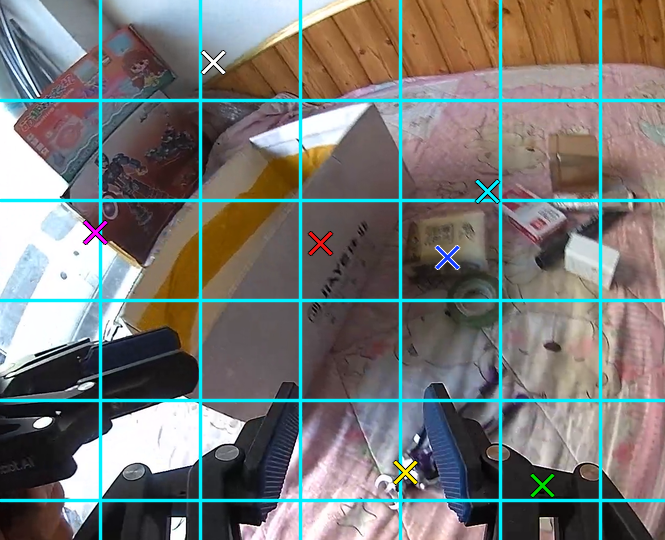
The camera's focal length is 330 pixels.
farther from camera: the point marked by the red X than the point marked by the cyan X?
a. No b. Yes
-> a.
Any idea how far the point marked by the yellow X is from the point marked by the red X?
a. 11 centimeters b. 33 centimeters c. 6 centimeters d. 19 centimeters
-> d.
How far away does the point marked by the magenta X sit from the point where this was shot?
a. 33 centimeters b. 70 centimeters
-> b.
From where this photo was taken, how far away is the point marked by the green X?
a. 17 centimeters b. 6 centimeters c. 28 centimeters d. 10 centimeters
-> b.
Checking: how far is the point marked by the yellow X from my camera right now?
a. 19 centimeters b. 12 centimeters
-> a.
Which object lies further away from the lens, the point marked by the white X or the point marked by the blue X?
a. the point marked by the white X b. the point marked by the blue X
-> a.
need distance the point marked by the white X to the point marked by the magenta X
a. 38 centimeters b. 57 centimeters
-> b.
